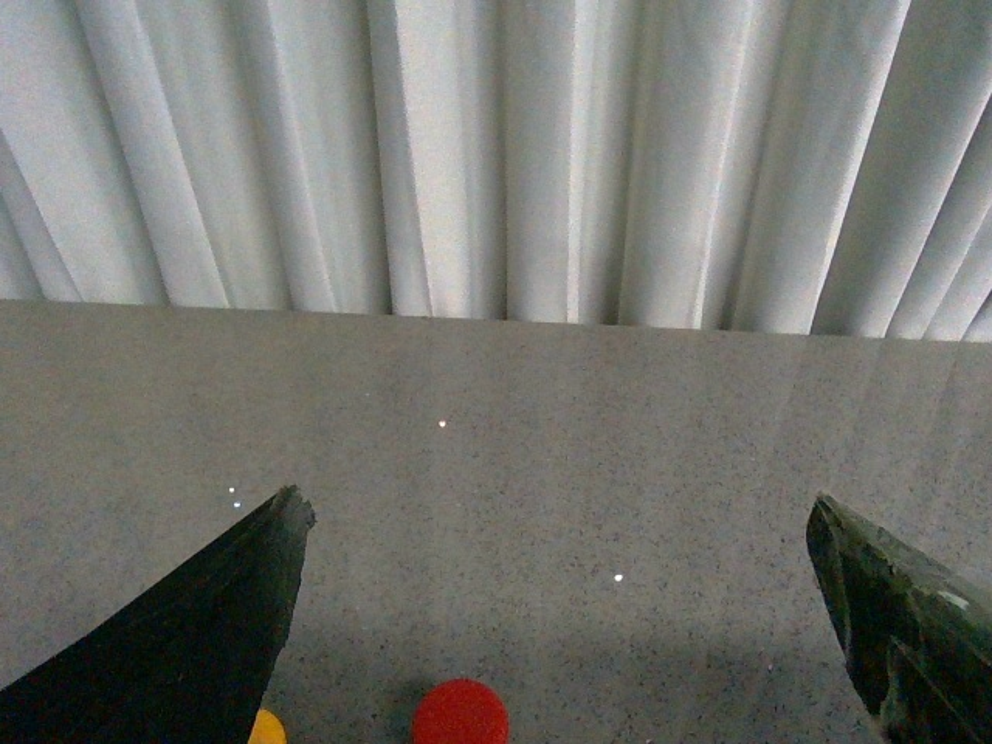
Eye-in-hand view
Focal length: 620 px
the round red cap at (x=462, y=713) horizontal offset from tool tip: 2 cm to the left
TCP to the round red cap at (x=462, y=713) along tool axis: 7 cm
